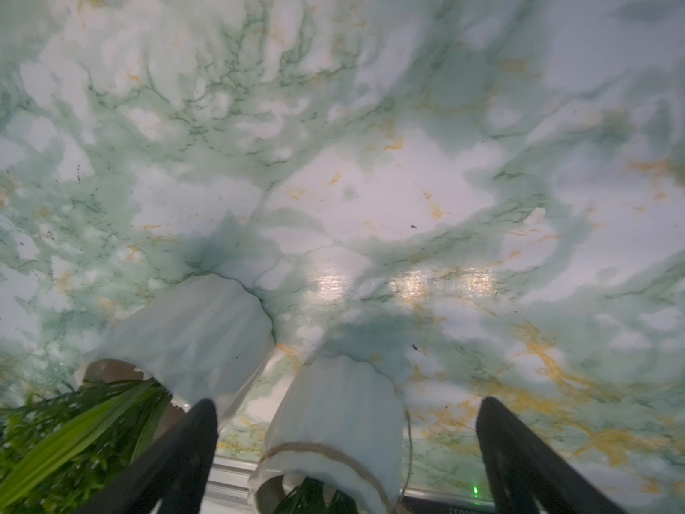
Looking at this photo, which side of the potted gypsophila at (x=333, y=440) holds the leaf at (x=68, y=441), right or left?
Answer:
Left.
If this image were projected onto a thin translucent screen, which side of the leaf would the potted gypsophila seem to be on, right or left, to someone standing behind the screen?
Answer:
Left.
